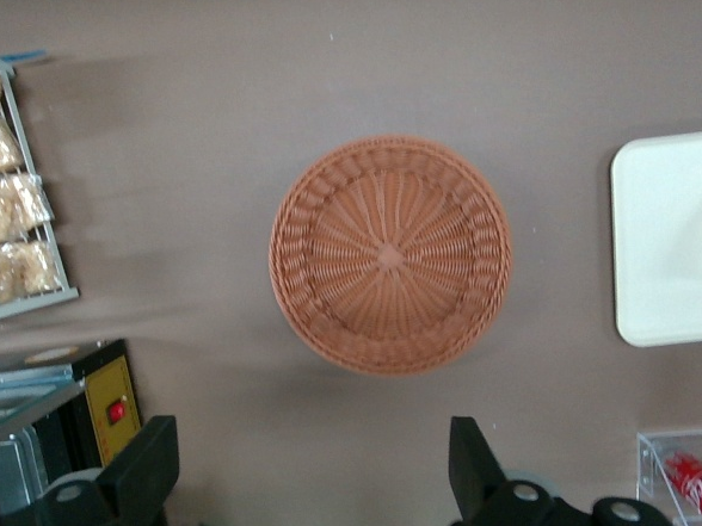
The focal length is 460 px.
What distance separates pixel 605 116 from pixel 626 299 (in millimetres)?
239

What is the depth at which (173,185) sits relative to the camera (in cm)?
62.1

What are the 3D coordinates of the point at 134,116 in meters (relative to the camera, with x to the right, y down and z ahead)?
(-0.285, -0.193, 0.613)

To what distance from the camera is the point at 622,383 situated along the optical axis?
62.3 cm

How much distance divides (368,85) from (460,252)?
0.800 feet

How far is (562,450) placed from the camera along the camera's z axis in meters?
0.638

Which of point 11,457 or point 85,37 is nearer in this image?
point 11,457

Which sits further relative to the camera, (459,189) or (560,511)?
(459,189)

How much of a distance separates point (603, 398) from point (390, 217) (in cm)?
38.5

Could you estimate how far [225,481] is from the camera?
2.186 ft

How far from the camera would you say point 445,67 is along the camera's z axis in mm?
588

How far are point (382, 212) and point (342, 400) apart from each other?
0.266 metres

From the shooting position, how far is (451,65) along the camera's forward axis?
0.587 m

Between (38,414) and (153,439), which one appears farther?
(38,414)

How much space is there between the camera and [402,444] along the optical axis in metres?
0.647

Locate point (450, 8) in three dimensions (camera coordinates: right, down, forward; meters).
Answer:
(0.124, -0.315, 0.580)

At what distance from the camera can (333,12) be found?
58.7cm

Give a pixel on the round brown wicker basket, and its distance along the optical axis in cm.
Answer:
[390,257], 60.4 cm
